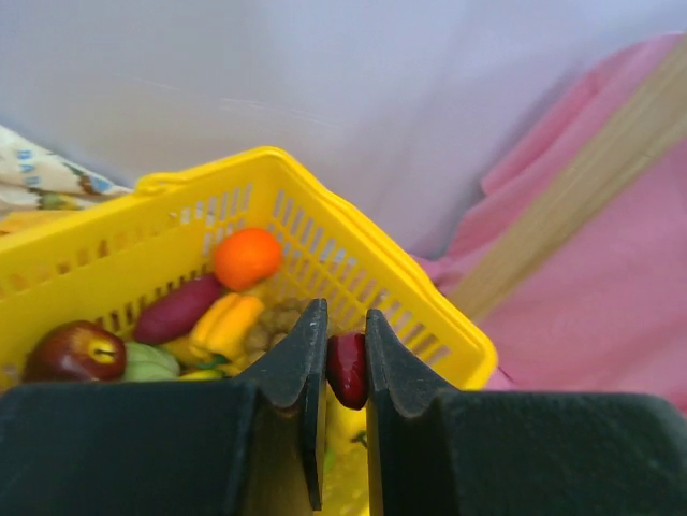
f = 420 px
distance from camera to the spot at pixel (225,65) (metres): 0.45
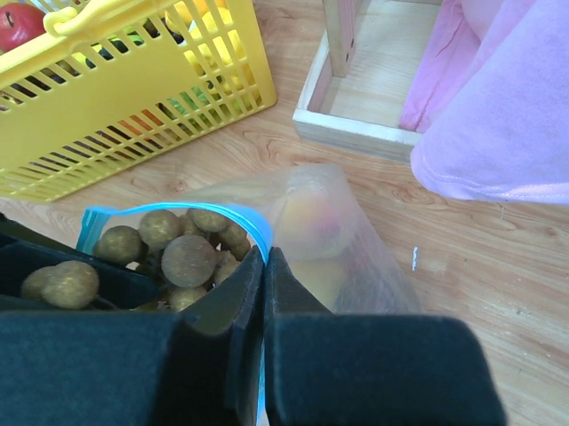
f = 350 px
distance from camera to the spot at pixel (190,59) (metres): 0.33
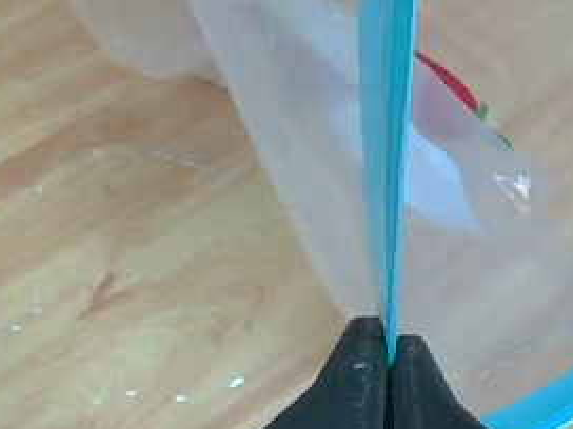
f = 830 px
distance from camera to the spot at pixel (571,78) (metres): 0.45
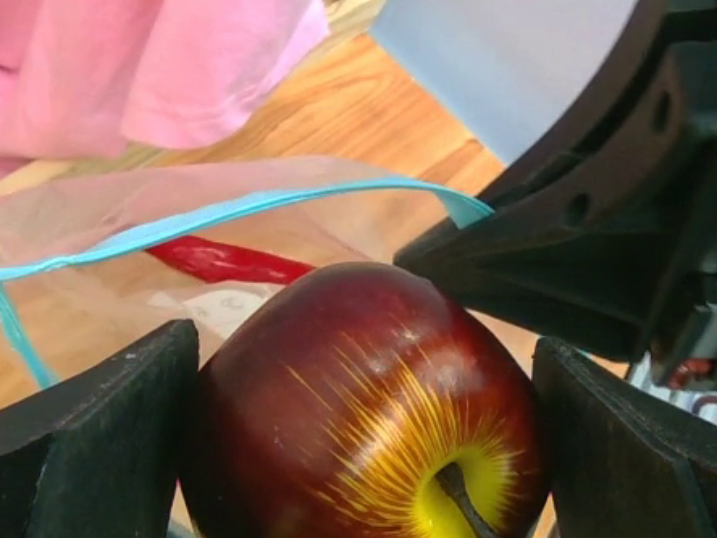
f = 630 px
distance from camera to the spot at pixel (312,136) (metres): 0.56
